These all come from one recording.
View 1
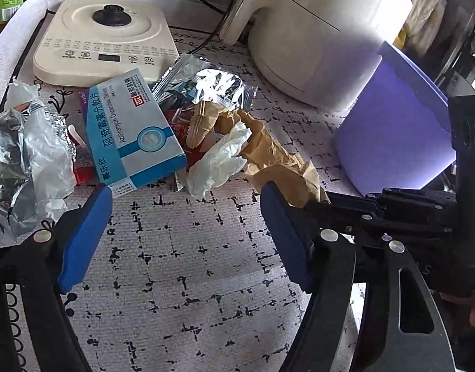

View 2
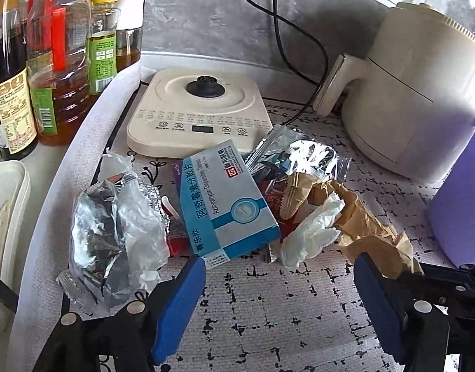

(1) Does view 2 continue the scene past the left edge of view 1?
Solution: yes
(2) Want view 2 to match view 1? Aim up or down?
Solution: down
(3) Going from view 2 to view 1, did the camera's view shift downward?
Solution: yes
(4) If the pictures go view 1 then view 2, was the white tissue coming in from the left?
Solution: yes
